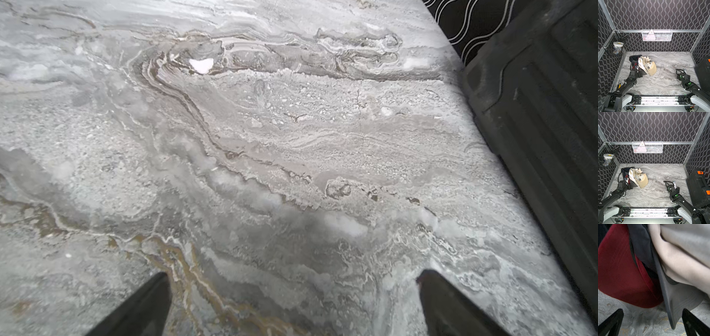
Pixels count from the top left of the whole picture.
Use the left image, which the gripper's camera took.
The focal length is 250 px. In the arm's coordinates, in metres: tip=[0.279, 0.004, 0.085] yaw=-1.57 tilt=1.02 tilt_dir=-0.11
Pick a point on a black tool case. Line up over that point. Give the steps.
Black tool case: pixel (593, 116)
Spot straight below the gripper: (278, 294)
Gap right in the picture ≈ 0.186 m
Gap up in the picture ≈ 0.091 m
Picture right, in the arm's axes = (cos(yaw), sin(yaw)) = (cos(-1.57), sin(-1.57)) = (0.001, -1.000)
Picture up, in the arm's axes = (-sin(yaw), cos(yaw)) = (1.000, 0.001)
Move = gap right * picture right + gap up * picture up = 0.186 * (0.001, -1.000) + 0.091 * (1.000, 0.001) = (0.091, -0.186) m
Target = tip + move = (0.279, 0.004) + (0.091, -0.186) = (0.370, -0.182) m
Length of the move = sqrt(0.091^2 + (-0.186)^2) = 0.207 m
Already lined up (within 0.02 m)? 0.207 >= 0.02, so no
